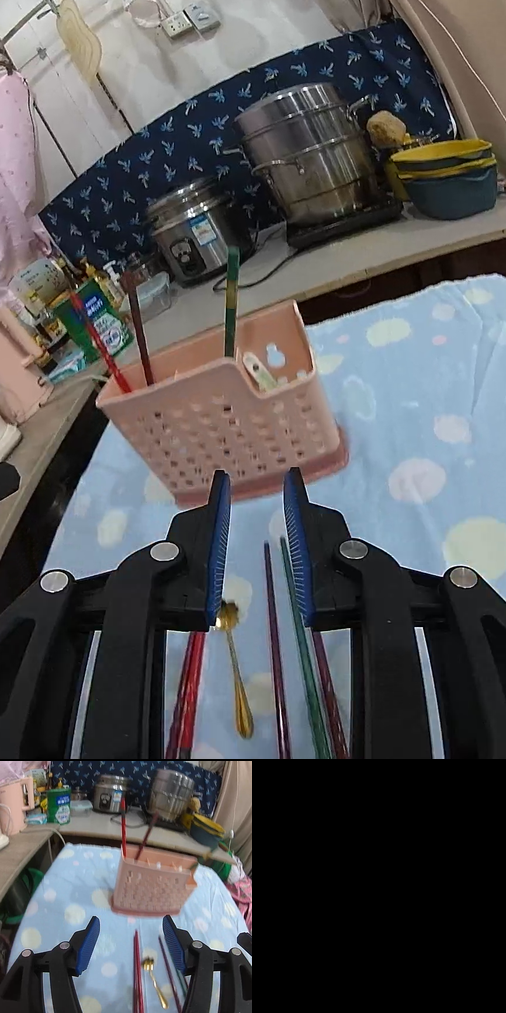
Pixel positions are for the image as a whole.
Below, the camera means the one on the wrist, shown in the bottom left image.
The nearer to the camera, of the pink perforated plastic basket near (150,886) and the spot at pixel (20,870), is the pink perforated plastic basket near (150,886).
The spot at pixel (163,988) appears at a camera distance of 21 centimetres.
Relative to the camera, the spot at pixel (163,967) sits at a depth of 25 centimetres.
